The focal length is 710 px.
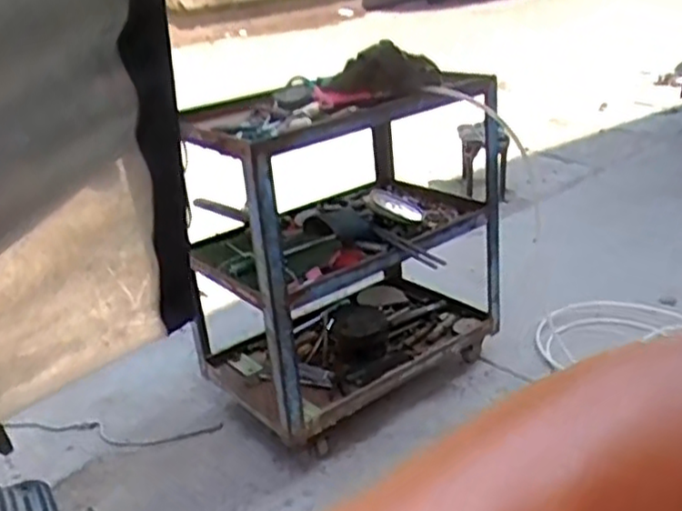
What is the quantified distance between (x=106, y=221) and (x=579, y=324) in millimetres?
1819

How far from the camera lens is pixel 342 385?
63.41 inches

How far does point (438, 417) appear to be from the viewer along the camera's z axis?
1.655 metres

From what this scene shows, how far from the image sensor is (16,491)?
117.8 cm

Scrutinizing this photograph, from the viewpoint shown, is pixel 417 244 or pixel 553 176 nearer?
pixel 417 244

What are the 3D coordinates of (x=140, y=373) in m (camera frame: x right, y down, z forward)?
(-0.508, 0.299, 1.800)

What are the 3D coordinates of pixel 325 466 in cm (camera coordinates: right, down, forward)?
(-3.4, 45.6, 153.0)

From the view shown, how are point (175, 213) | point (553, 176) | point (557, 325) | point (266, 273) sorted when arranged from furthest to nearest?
point (553, 176), point (557, 325), point (266, 273), point (175, 213)

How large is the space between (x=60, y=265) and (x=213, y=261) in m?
1.276

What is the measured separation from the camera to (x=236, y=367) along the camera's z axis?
5.598 feet

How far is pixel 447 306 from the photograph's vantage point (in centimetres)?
181.3

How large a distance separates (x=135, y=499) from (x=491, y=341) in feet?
2.942

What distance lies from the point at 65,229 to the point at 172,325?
0.084m

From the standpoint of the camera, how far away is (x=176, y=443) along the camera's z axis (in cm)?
160.9

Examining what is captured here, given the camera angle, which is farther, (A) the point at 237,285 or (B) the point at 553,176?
(B) the point at 553,176

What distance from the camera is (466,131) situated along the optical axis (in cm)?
272.0

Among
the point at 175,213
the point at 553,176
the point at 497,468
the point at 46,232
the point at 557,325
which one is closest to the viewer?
the point at 497,468

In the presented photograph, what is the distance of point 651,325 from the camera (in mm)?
2013

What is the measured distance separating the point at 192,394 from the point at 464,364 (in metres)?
0.694

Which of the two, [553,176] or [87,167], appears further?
[553,176]

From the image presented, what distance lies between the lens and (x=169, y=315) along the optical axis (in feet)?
1.001

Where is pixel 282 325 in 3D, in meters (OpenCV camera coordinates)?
(-0.112, 0.132, 1.351)

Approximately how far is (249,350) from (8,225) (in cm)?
155.7
